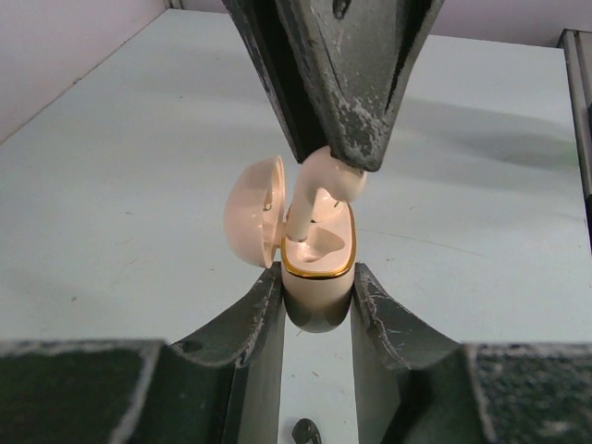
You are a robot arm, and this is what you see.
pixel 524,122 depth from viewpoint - 484 millimeters
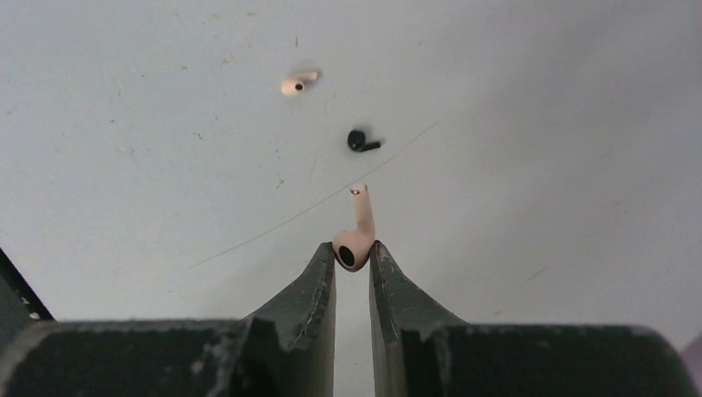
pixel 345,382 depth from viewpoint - 359 millimeters
